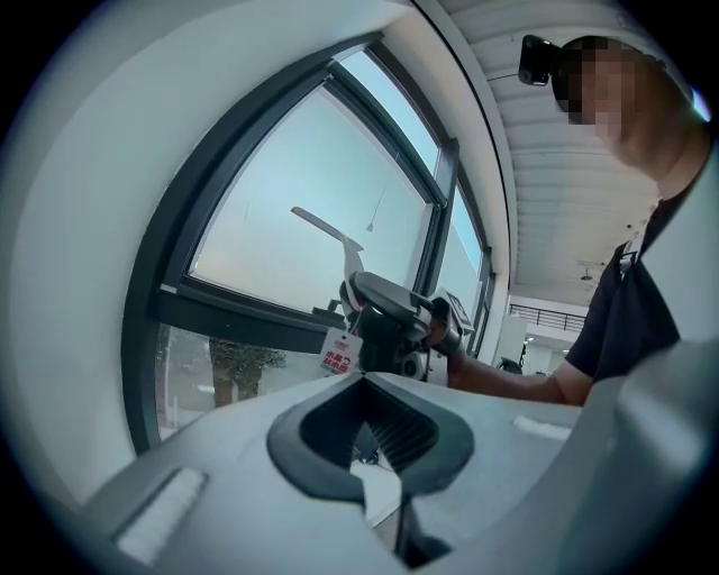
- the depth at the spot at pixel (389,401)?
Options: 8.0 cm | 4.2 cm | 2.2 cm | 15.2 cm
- 8.0 cm
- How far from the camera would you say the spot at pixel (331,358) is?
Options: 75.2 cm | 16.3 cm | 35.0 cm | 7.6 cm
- 16.3 cm
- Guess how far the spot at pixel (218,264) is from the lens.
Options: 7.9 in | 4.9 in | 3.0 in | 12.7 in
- 12.7 in
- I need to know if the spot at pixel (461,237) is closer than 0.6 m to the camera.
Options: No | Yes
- No
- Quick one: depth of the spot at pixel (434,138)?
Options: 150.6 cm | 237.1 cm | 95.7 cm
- 95.7 cm
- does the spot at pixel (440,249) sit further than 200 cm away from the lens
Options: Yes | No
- No
